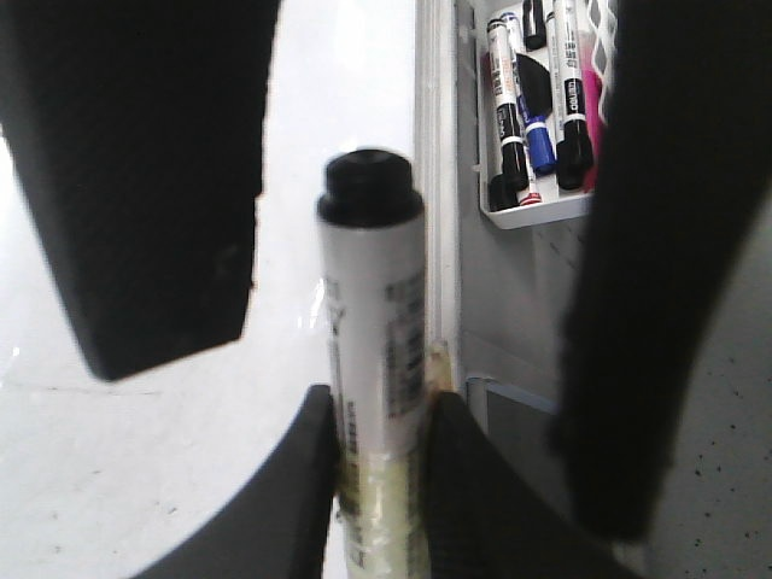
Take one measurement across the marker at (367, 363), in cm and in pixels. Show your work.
Real size ≈ 1.5 cm
Edge pixels: (331, 364), (425, 363)
Size in the image = √((425 - 331)² + (364 - 363)²) = 94 px
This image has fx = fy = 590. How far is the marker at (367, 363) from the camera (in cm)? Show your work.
Distance = focal length · real size / size in the image = 590 · 1.5 / 94 = 9.4 cm
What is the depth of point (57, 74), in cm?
6.2
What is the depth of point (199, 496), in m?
0.191
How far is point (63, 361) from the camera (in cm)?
19.7
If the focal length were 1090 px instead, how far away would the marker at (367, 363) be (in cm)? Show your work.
Distance = focal length · real size / size in the image = 1090 · 1.5 / 94 = 17.4 cm
